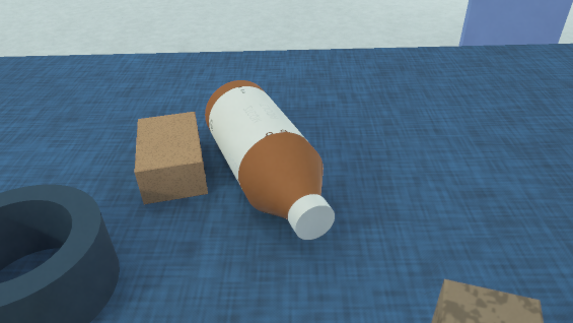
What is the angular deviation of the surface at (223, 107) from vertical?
50 degrees.
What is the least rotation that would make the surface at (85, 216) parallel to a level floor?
0 degrees.
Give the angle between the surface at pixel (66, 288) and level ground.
90 degrees.
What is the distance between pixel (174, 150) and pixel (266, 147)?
9 cm.
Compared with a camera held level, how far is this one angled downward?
35 degrees.
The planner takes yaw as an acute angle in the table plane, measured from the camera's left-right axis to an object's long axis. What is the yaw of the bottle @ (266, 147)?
67 degrees.
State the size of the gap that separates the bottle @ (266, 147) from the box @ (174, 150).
1 cm.
